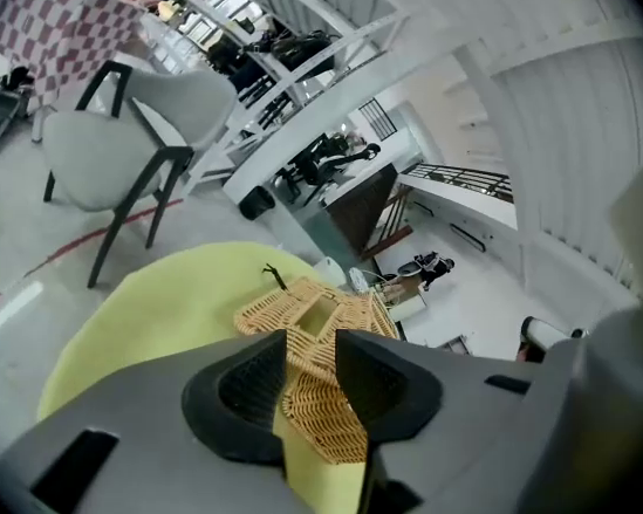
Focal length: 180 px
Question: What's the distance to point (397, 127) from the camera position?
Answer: 18.7 ft

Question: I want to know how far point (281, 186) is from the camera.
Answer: 6.0 ft

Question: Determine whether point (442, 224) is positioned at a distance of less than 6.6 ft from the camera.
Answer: nope

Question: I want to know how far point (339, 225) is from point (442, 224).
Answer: 10.3 ft

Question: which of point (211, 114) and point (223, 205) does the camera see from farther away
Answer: point (223, 205)

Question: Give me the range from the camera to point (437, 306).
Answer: 10.2 ft

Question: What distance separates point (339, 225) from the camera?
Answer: 11.5 ft

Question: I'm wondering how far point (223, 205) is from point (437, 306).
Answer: 12.6 ft

